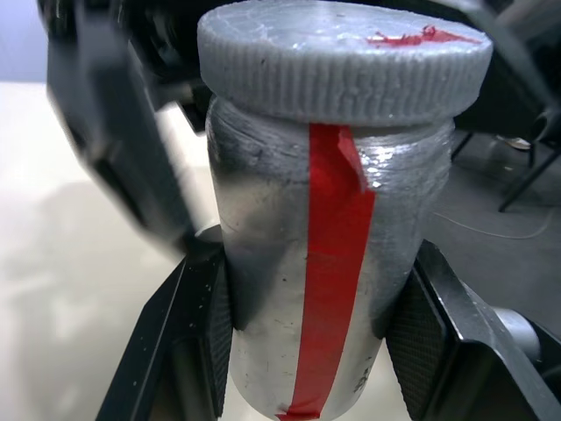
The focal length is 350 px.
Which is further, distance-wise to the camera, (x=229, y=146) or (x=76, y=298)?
(x=76, y=298)

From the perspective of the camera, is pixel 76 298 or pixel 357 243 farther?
pixel 76 298

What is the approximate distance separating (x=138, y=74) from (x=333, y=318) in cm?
6.2

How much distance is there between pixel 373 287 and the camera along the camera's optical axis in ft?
0.207

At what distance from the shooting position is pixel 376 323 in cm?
7.2

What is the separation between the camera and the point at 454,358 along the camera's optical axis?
0.057 m

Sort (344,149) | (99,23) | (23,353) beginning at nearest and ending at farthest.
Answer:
(344,149) < (99,23) < (23,353)

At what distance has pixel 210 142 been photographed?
0.063m

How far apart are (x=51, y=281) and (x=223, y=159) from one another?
252 mm

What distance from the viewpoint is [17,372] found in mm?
195

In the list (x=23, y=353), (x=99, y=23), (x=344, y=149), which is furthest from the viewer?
(x=23, y=353)

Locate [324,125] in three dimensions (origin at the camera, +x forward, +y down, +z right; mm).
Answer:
(52, -13, 7)

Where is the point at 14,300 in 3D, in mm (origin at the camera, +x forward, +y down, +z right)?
(235, 62, -182)

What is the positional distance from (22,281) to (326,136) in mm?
282

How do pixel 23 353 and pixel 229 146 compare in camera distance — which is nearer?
pixel 229 146

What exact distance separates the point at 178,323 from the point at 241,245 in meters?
0.018

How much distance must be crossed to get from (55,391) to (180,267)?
178mm

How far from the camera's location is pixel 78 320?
22.4 centimetres

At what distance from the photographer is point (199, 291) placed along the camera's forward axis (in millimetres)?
66

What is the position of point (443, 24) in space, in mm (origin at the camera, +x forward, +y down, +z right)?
(64, -35, 31)

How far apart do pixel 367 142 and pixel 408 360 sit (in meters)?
0.046

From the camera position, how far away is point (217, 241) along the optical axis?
8.0cm

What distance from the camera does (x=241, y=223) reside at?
0.062 metres
